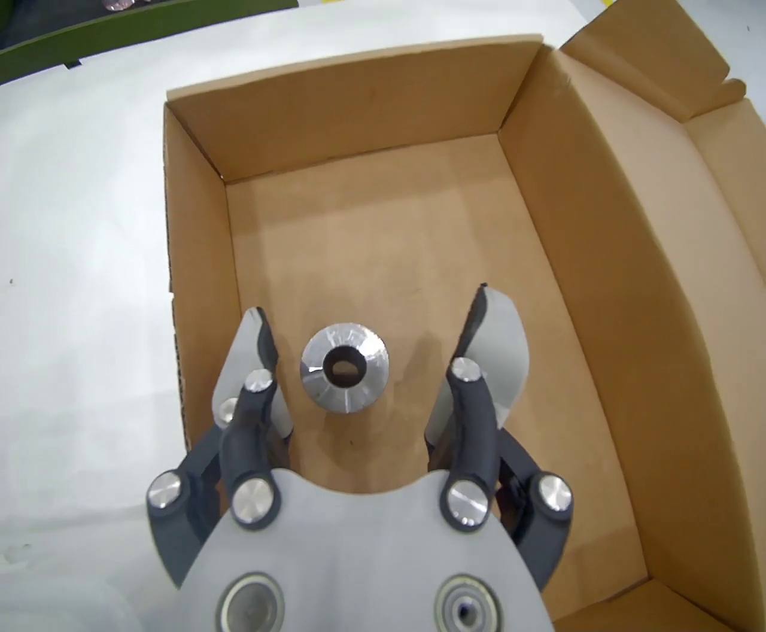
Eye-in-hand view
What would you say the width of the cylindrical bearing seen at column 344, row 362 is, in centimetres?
4 cm.

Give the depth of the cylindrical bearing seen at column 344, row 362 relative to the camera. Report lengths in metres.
0.13 m.

